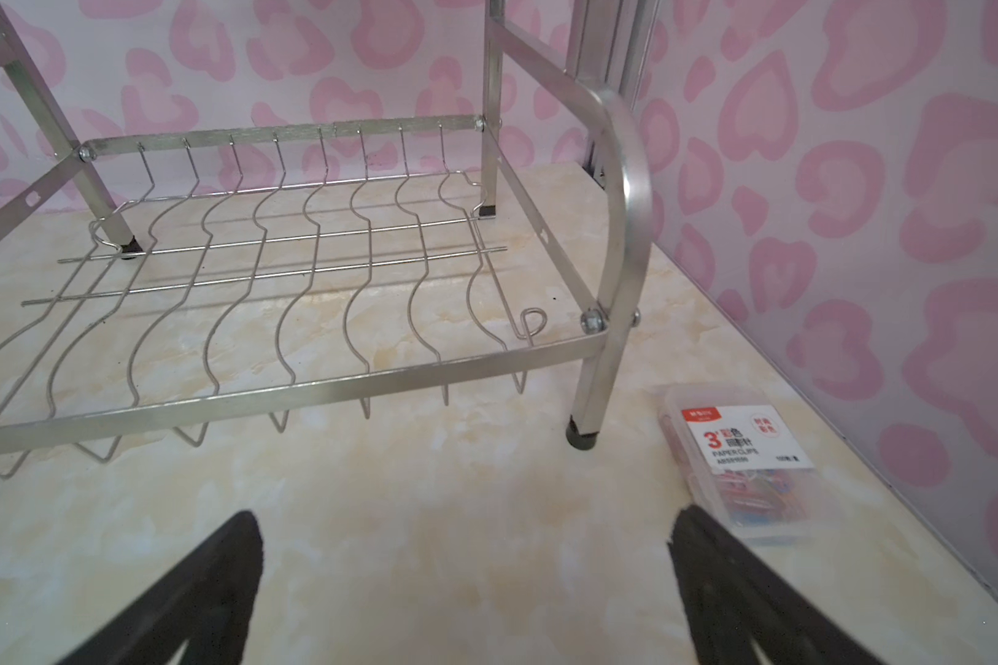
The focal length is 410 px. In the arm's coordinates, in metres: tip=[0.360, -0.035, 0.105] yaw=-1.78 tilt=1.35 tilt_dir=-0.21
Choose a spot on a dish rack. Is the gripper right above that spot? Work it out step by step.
Dish rack: pixel (113, 262)
Going straight down, the gripper lands at: (463, 656)
Offset right in the image ≈ -0.282 m
Offset up in the image ≈ 0.238 m
Image right, in the arm's axes = (cos(yaw), sin(yaw)) = (cos(-1.78), sin(-1.78)) = (-0.208, -0.978)
Image up, in the arm's axes = (-sin(yaw), cos(yaw)) = (0.978, -0.208)
Move = offset right × image right + offset up × image up = -0.282 × (-0.208, -0.978) + 0.238 × (0.978, -0.208) = (0.291, 0.226) m
New position = tip + move = (0.360, -0.035) + (0.291, 0.226) = (0.651, 0.191) m
Length of the move = √(0.291² + 0.226²) = 0.368 m
Lined up (within 0.02 m)? 0.368 ≥ 0.02, so no
